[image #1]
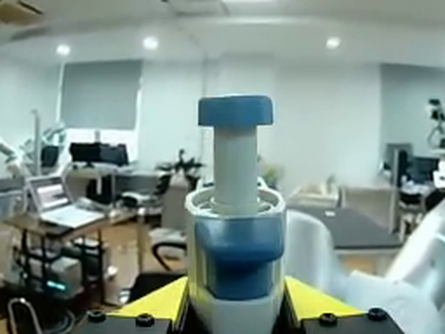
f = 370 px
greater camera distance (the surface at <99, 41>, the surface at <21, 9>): the surface at <99, 41>
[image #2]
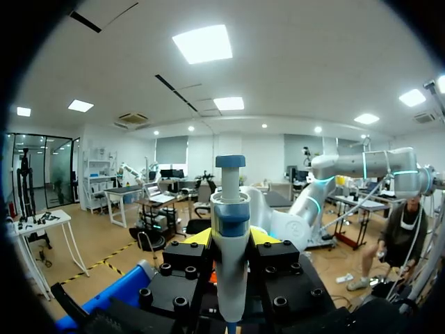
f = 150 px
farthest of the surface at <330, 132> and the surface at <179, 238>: the surface at <330, 132>
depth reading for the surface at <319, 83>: 1.76 m
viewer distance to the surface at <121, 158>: 4.06 m
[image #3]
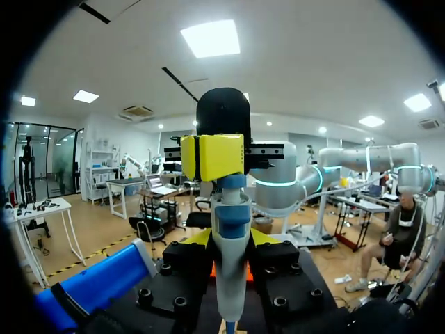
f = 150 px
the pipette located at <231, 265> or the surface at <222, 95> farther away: the surface at <222, 95>
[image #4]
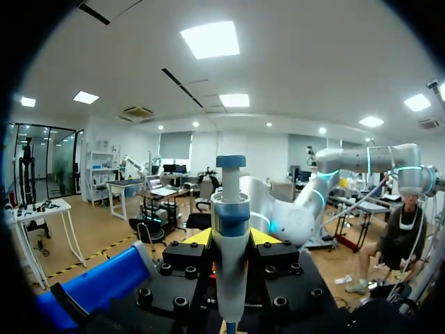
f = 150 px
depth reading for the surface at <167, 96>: 2.61 m
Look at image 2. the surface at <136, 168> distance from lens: 4.81 m
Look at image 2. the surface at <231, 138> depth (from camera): 5.26 m
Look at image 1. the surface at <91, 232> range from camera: 2.03 m
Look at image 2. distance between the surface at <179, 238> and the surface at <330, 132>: 5.61 m
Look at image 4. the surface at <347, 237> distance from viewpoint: 1.95 m
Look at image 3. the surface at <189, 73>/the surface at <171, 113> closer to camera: the surface at <189, 73>
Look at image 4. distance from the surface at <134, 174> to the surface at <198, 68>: 4.22 m
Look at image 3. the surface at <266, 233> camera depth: 2.19 m
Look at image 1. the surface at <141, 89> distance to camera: 5.65 m
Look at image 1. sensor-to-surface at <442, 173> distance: 4.65 m
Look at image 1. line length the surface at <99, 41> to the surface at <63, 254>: 3.01 m
